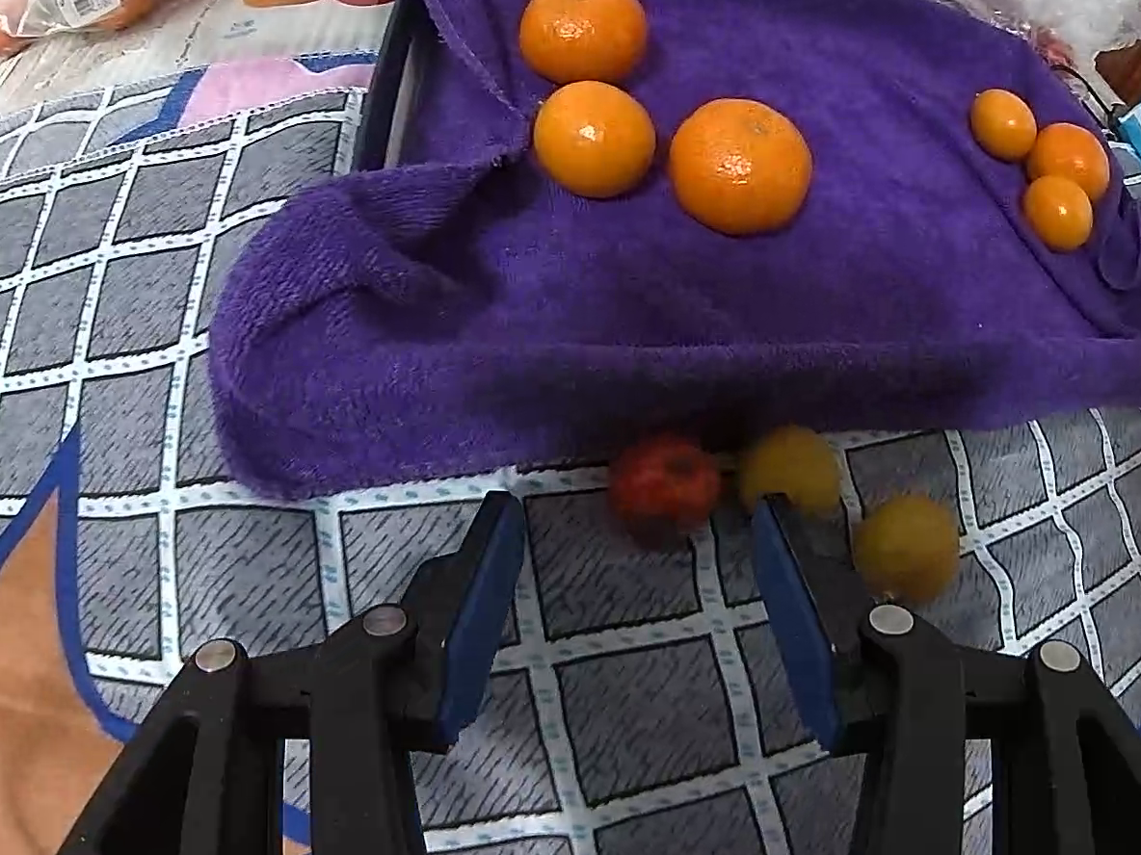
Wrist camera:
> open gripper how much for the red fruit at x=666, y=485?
around 2.3 cm
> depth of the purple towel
around 11.6 cm
